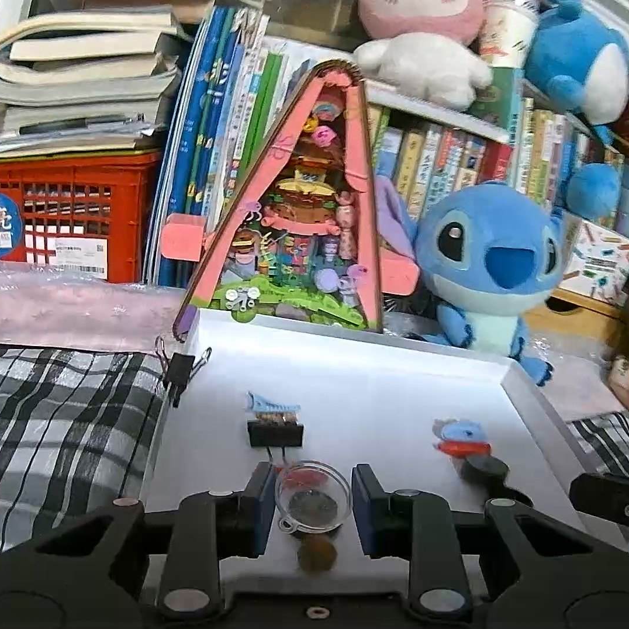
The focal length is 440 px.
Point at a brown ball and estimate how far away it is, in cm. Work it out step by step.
Position in the image: (317, 555)
Opposite edges: (297, 554), (337, 554)
Apparent size = 337 − 297 = 40 px
Physical size ≈ 2.0 cm
Distance from the camera = focal length × physical size ÷ apparent size = 440 × 2.0 ÷ 40 = 22.0 cm
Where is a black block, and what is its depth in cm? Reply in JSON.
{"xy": [275, 434], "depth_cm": 26.9}
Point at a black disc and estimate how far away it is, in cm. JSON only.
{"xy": [483, 467], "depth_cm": 28.1}
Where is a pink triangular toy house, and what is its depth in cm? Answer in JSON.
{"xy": [302, 234], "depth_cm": 33.5}
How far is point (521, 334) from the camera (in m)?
0.402
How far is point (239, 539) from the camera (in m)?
0.093
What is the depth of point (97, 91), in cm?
29.3
